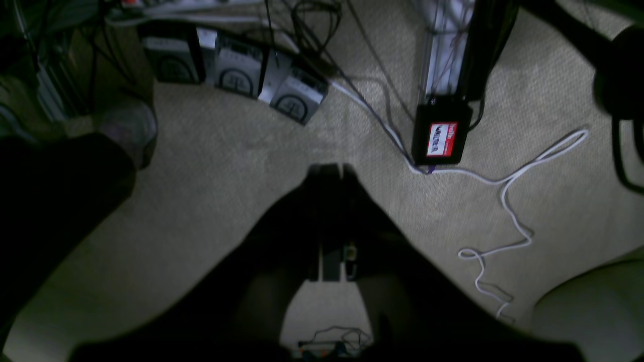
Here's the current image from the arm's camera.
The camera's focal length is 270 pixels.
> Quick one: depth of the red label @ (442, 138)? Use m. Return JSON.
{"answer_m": 0.557}
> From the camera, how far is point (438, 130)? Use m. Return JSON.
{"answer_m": 0.549}
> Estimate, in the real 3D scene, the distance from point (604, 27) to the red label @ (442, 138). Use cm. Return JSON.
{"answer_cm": 36.7}
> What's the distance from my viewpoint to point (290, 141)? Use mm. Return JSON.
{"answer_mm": 680}
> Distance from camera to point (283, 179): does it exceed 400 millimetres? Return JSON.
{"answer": true}
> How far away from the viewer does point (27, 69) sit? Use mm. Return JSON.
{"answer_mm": 538}
